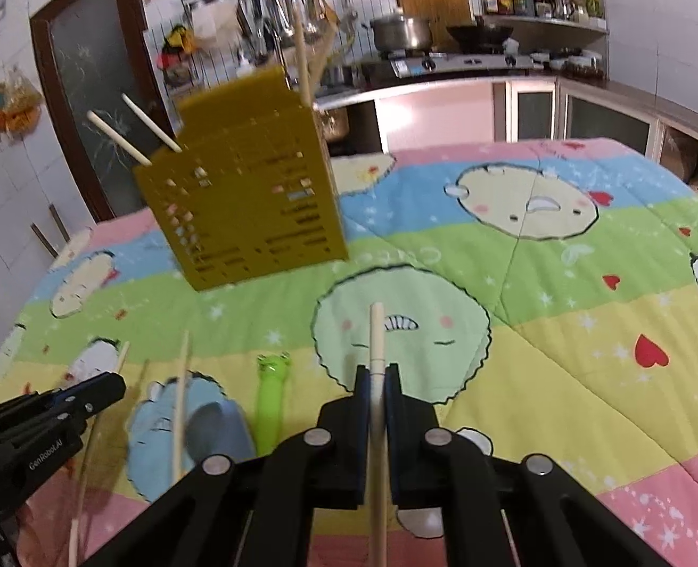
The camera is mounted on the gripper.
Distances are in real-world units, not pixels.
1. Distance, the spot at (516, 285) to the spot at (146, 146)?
approx. 171.4 centimeters
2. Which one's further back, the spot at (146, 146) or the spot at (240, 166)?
the spot at (146, 146)
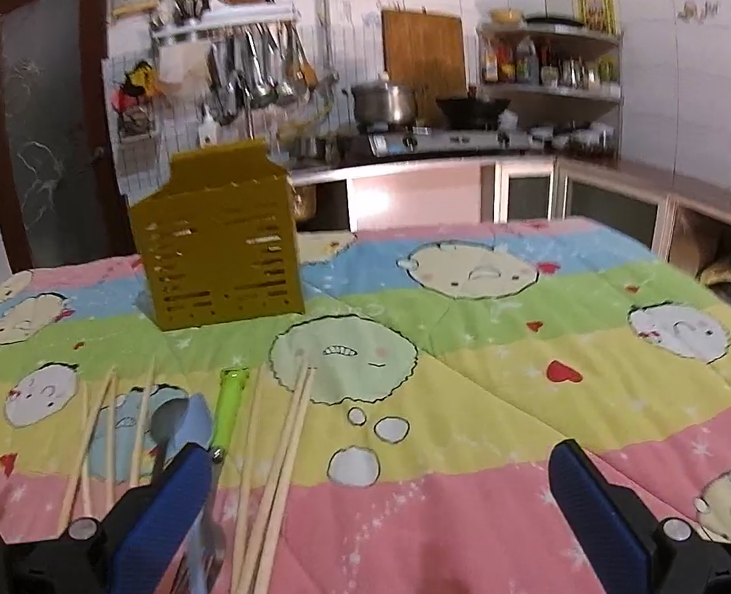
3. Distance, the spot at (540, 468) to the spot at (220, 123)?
approx. 165.6 centimeters
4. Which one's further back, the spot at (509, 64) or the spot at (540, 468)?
the spot at (509, 64)
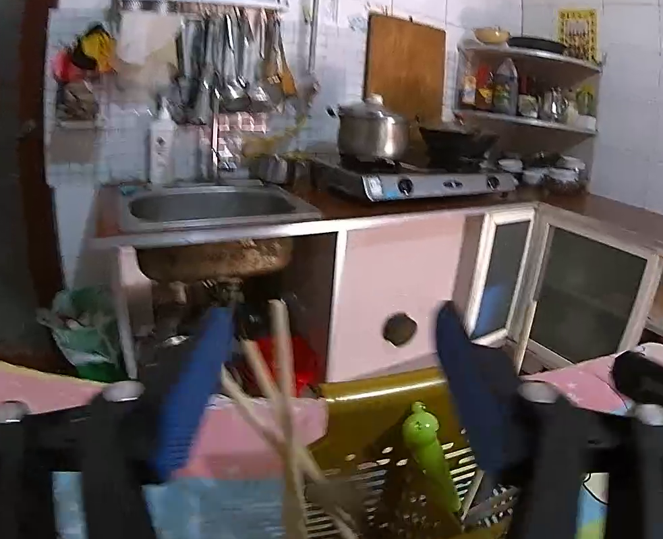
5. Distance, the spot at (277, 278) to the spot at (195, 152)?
approx. 52.1 centimeters
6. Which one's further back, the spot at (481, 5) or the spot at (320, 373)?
the spot at (481, 5)
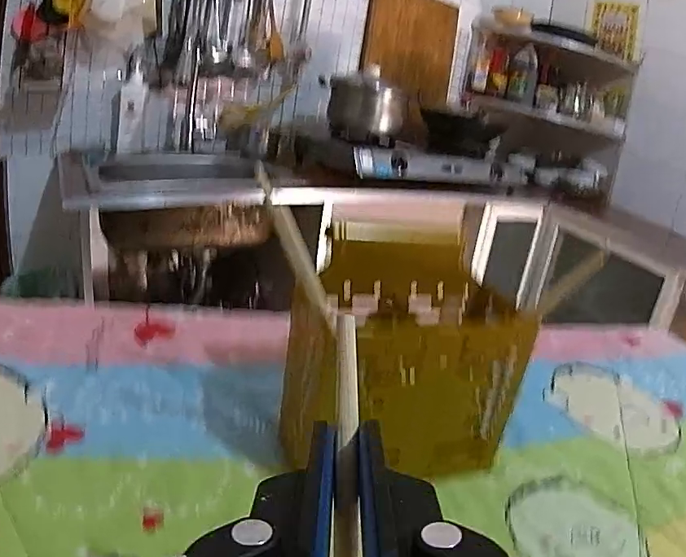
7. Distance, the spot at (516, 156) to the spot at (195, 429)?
approx. 213.7 centimeters
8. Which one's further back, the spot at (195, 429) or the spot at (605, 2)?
the spot at (605, 2)
